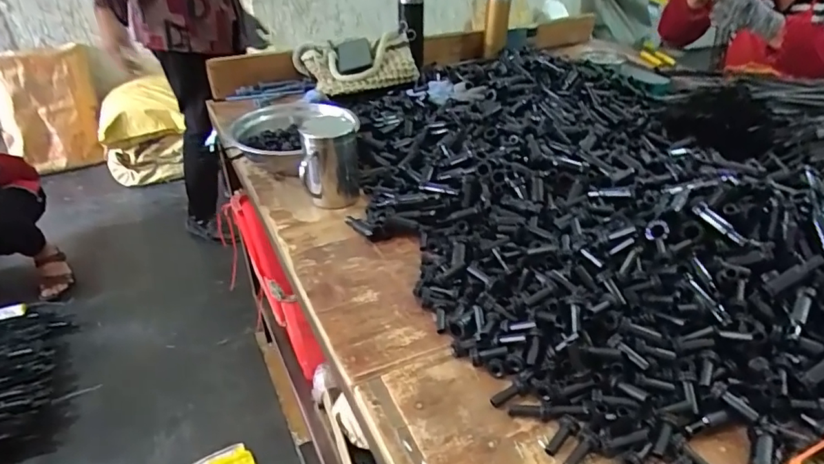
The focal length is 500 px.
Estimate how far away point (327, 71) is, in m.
1.105
